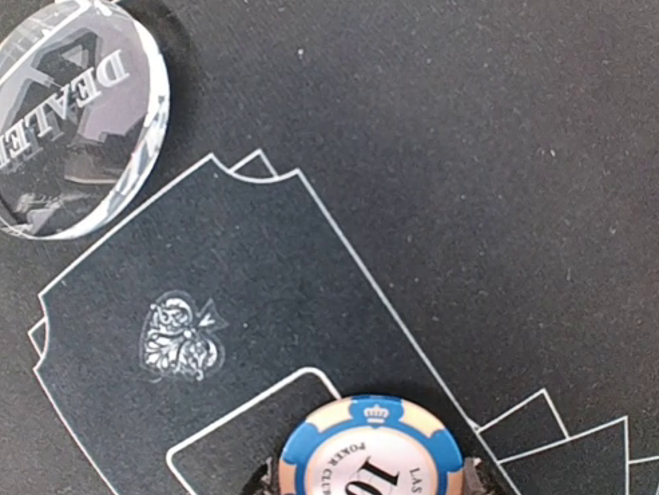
* **camera depth of the spot at pixel 501,56:** 92 mm
* **the spot at pixel 611,478 depth:** 89 mm
* **camera depth of the spot at pixel 247,8:** 96 mm
* **camera-to-spot at pixel 201,454 distance:** 96 mm
